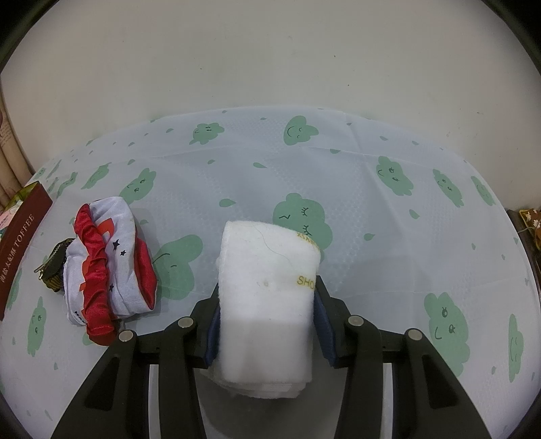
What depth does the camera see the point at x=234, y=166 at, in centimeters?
The camera is 20.4 centimeters from the point at x=234, y=166.

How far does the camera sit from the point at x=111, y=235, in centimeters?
Its depth is about 12.4 centimeters.

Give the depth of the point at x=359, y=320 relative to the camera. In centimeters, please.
Depth: 7.3 centimeters.

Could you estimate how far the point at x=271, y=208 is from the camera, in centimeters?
Approximately 16.5 centimeters.

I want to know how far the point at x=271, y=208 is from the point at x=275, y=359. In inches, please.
That's roughly 4.6 inches.

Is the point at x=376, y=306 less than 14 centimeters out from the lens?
Yep

